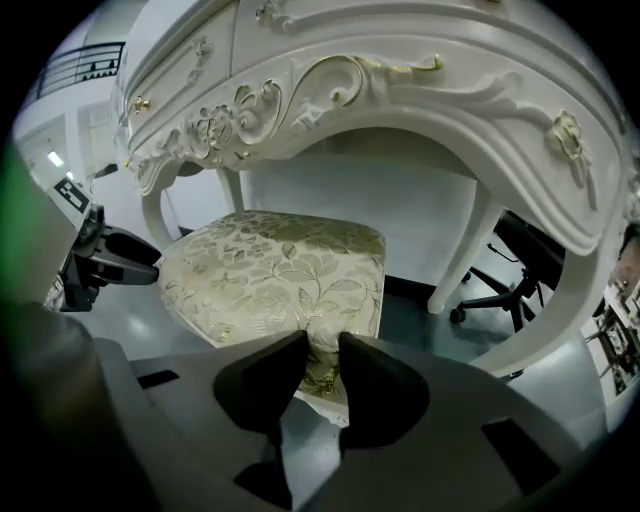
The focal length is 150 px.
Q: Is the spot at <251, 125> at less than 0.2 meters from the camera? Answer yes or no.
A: Yes.
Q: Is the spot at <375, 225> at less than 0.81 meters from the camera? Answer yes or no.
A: Yes.
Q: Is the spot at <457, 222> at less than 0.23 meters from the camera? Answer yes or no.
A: No.
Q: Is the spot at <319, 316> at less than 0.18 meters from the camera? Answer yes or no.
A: Yes.
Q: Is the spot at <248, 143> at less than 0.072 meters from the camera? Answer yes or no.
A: No.
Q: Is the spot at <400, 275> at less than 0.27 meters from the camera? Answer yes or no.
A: No.
